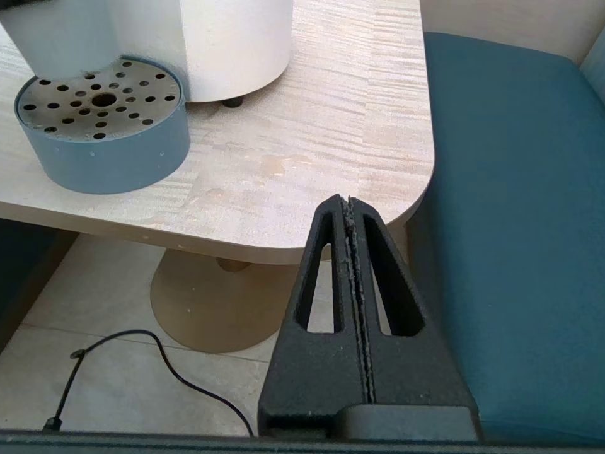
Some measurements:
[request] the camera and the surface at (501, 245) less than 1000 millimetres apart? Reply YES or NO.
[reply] YES
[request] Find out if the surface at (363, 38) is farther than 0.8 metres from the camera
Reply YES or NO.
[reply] NO
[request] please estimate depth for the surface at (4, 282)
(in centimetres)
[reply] 85.8 centimetres
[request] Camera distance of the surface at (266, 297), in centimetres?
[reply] 103.0 centimetres
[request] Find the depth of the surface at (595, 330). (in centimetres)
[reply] 57.2 centimetres
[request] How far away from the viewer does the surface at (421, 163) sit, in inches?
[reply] 13.7 inches
